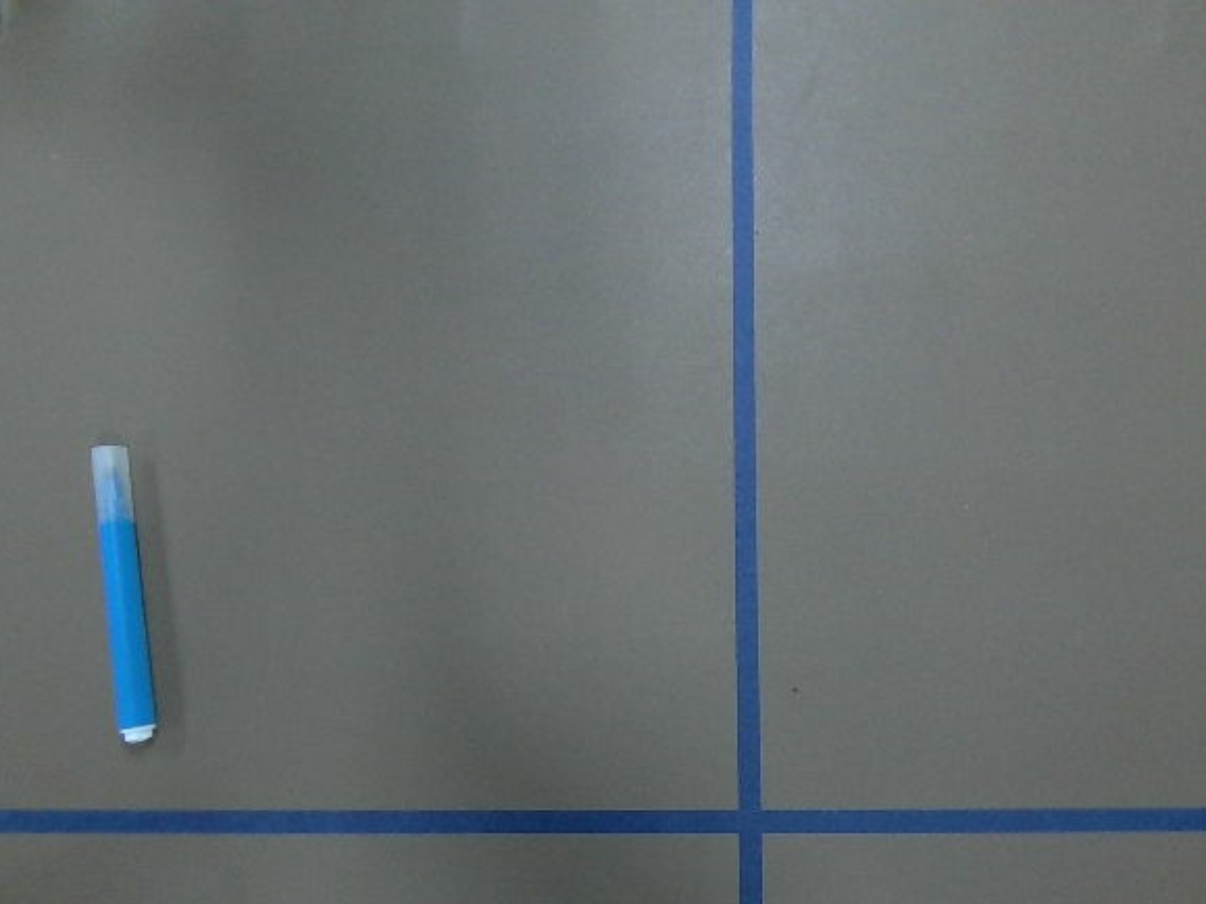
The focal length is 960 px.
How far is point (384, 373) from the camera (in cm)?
44.9
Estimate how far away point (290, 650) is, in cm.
43.3
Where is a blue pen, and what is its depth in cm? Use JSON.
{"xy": [136, 709], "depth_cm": 41.7}
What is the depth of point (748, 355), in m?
0.449
